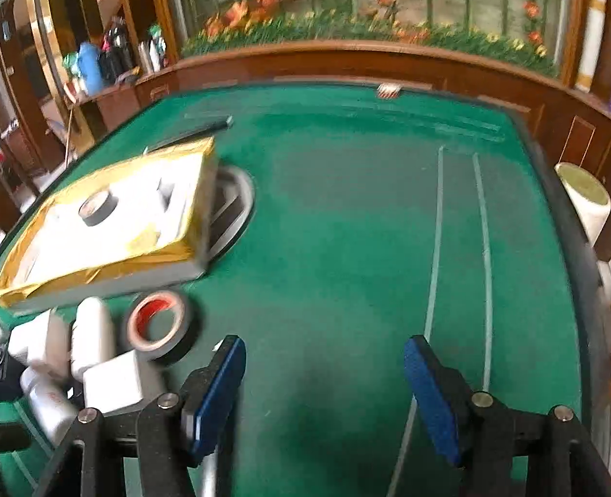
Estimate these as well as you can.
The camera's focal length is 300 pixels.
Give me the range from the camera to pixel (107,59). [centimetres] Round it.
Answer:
117 centimetres
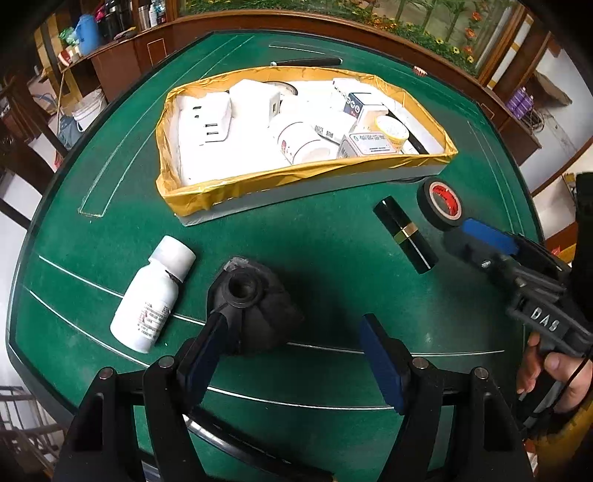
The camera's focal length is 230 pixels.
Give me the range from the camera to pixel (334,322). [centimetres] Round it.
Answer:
16 centimetres
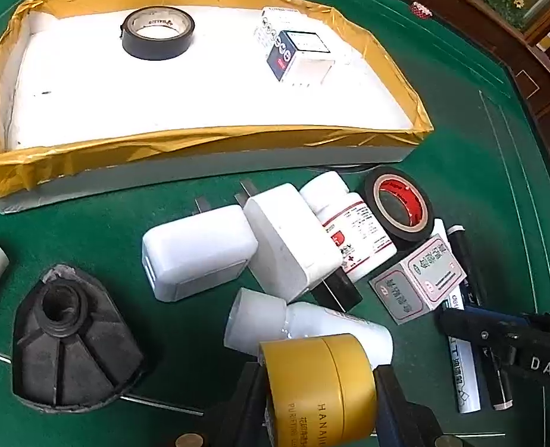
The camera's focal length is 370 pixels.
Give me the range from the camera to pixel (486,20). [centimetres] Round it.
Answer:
105 centimetres
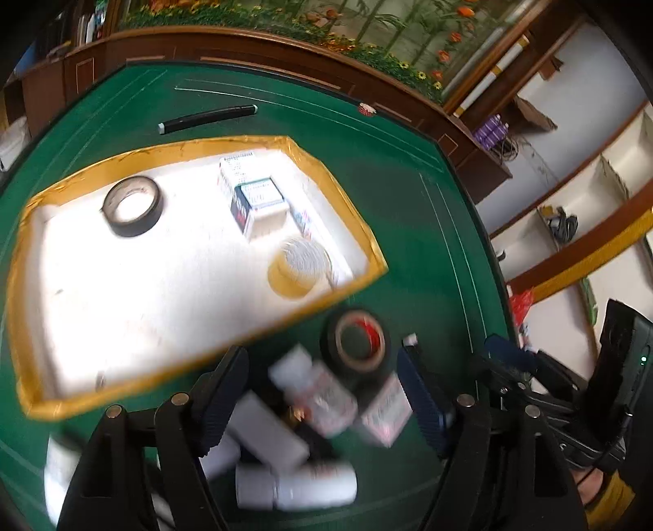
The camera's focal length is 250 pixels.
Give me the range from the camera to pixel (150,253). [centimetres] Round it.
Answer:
17 centimetres
